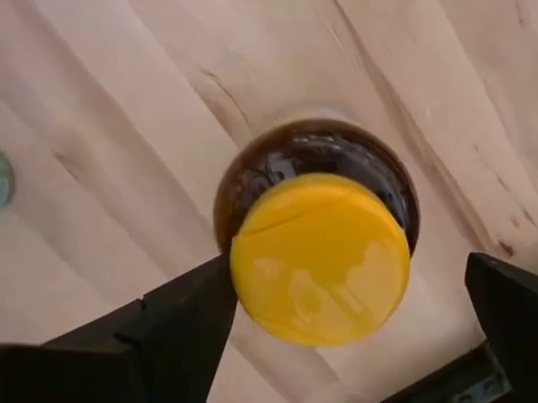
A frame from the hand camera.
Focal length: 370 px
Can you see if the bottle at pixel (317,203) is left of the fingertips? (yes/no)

yes

